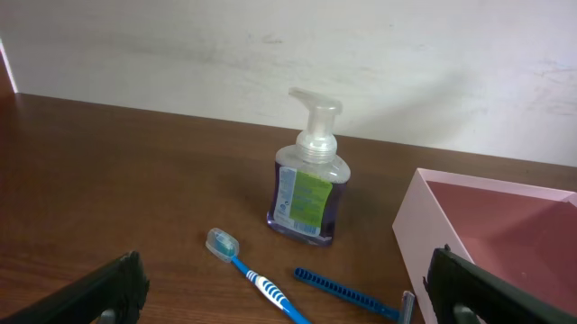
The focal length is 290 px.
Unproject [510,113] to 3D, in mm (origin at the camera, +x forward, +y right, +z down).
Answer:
(606, 462, -102)

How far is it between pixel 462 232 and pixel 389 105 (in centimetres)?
30.6

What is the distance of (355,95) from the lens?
0.59 meters

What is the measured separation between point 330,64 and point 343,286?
419mm

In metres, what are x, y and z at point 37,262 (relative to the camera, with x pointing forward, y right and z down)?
(0.273, -0.238, 0.094)

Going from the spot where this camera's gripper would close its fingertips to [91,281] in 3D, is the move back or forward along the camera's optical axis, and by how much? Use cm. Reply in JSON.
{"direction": "back", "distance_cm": 2.2}

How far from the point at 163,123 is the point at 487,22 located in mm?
628

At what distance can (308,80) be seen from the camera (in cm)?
58.1

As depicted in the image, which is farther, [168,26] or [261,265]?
[168,26]

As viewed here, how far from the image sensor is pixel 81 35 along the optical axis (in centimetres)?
54.5

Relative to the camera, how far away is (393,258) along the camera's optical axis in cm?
33.9

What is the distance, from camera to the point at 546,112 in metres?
0.60

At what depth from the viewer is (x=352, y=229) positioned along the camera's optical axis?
37.4cm

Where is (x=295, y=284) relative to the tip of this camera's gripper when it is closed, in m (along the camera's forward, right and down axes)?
(0.195, 0.006, 0.088)

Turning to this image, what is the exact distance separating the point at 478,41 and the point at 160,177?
0.60m

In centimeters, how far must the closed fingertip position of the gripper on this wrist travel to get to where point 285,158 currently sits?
20.9

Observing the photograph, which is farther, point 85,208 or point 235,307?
point 85,208

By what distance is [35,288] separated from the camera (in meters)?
0.25

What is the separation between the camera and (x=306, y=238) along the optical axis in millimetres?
338

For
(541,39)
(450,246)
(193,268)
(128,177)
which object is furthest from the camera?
(541,39)

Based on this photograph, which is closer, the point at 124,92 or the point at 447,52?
the point at 447,52

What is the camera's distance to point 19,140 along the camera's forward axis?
45.0 centimetres

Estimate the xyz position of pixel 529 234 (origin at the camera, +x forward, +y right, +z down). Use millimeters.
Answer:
(372, 309, 92)

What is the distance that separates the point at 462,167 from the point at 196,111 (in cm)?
55.8

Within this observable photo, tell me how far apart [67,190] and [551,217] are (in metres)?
0.60

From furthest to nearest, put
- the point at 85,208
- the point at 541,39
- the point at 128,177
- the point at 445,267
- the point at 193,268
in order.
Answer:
1. the point at 541,39
2. the point at 128,177
3. the point at 85,208
4. the point at 193,268
5. the point at 445,267

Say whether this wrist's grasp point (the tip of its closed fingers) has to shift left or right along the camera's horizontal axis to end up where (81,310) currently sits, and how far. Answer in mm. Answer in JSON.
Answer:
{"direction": "left", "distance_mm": 47}
